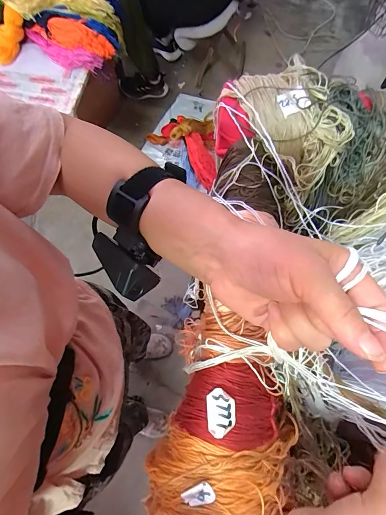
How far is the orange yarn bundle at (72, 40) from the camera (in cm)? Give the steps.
Endpoints: (30, 29), (116, 53)
Real size ≈ 27.2 cm
Size in pixels = √((116 − 30)² + (53 − 29)²) = 89 px
Focal length ≈ 310 px
Depth = focal length × real size / size in pixels = 310 × 27.2 / 89 = 94.7 cm
